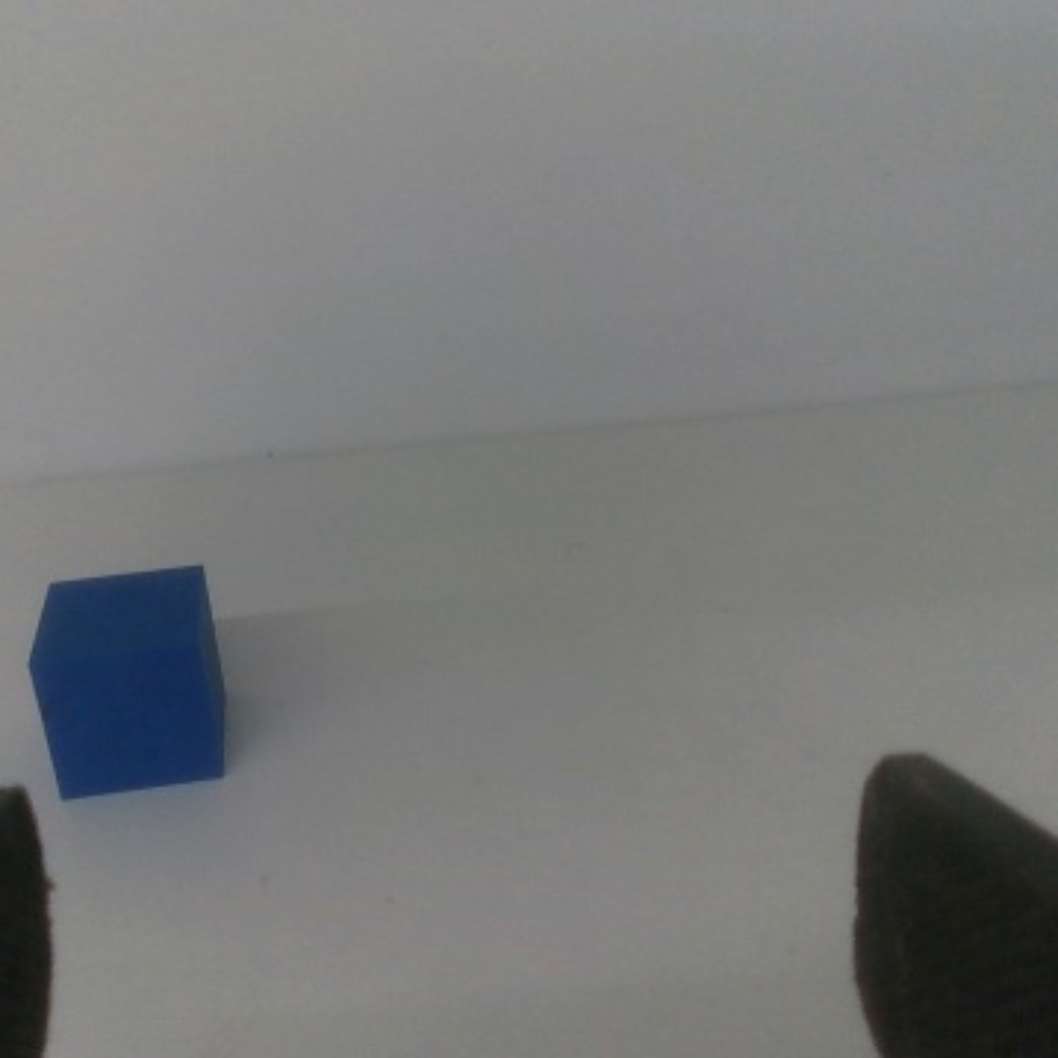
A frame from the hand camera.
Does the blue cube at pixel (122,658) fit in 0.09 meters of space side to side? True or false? true
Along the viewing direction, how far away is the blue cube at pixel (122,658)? about 39.5 centimeters
